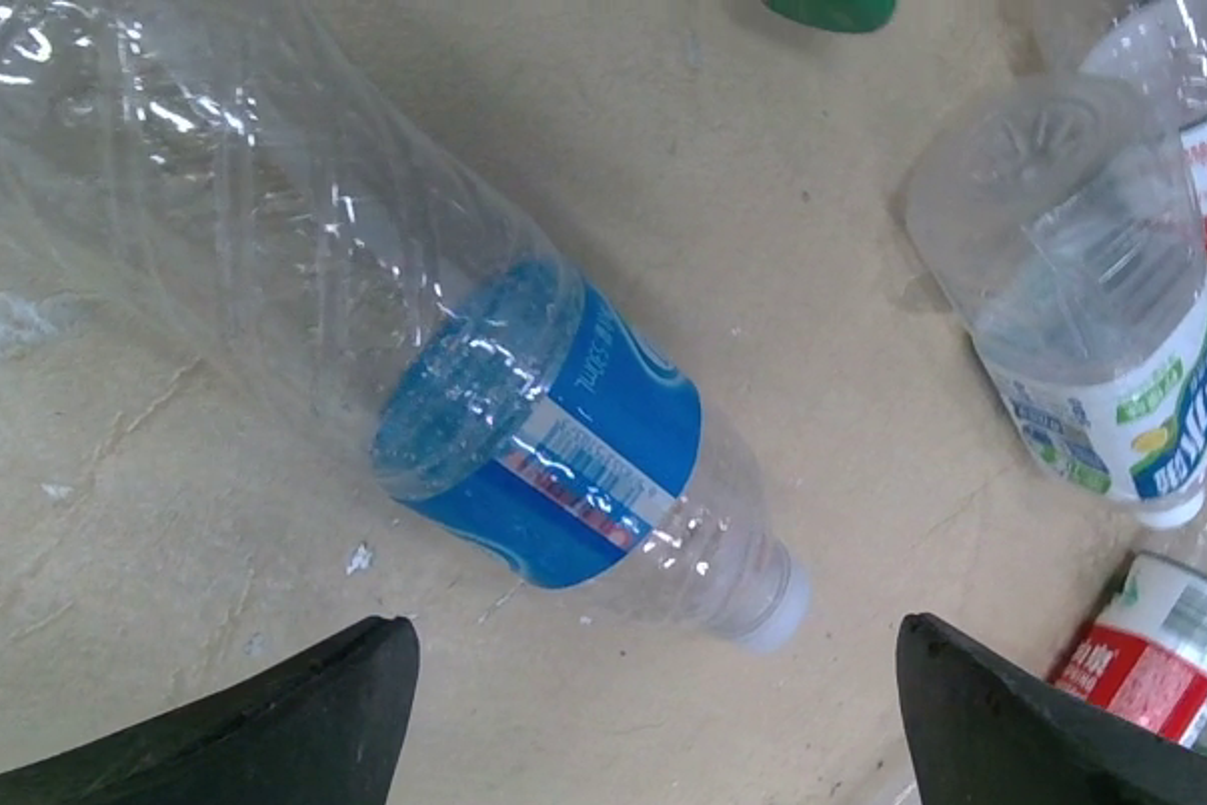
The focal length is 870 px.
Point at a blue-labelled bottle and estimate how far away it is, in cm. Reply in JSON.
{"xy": [169, 139], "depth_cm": 16.4}
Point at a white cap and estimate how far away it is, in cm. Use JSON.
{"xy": [775, 629], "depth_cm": 23.8}
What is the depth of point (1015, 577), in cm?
37.8
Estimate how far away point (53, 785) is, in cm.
7.6
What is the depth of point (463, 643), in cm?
24.0
